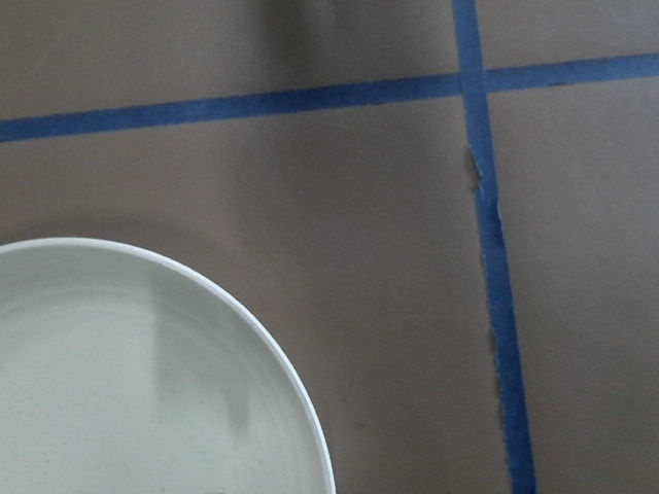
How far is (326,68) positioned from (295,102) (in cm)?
2.0

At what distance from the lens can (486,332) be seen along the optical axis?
0.195 metres

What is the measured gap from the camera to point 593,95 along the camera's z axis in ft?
0.663

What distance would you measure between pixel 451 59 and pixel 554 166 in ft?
0.208

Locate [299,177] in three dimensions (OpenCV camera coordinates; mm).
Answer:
(-14, -29, 203)

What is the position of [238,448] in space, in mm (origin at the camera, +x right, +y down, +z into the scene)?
(-37, 82, 192)

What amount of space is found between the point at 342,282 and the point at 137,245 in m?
0.089

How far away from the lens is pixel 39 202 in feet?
0.680

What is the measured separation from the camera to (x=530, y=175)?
20.0cm

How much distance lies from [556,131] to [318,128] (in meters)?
0.101

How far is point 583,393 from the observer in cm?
19.2

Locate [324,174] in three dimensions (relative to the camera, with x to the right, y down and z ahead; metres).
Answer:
(-0.003, -0.030, 0.203)

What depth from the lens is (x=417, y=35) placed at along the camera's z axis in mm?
207

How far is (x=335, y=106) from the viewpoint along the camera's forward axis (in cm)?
20.5

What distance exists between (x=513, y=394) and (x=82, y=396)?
0.579 ft

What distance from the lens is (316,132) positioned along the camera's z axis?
20.5 centimetres

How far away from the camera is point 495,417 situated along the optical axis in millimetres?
193

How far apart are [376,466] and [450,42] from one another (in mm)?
181
